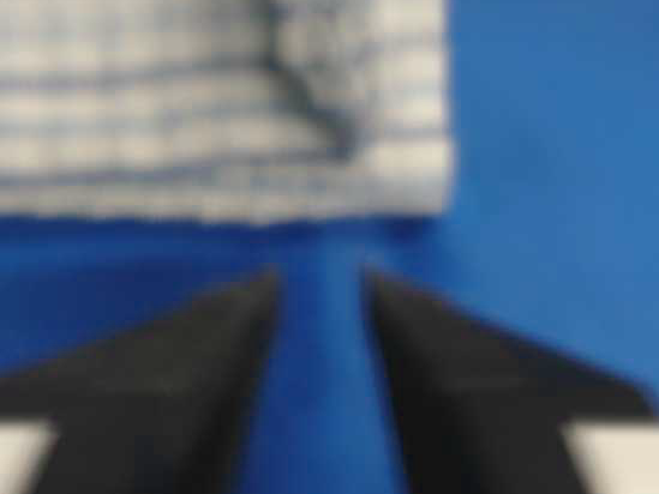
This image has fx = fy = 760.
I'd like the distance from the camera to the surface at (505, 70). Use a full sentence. From the viewpoint of this photo, the surface at (505, 70) is 195 mm away.
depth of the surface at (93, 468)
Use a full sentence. The distance between the camera and the surface at (93, 468) comes out to 71 mm.
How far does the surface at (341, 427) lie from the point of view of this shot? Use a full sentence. Relative to the camera, the surface at (341, 427) sits at a depth of 169 mm.
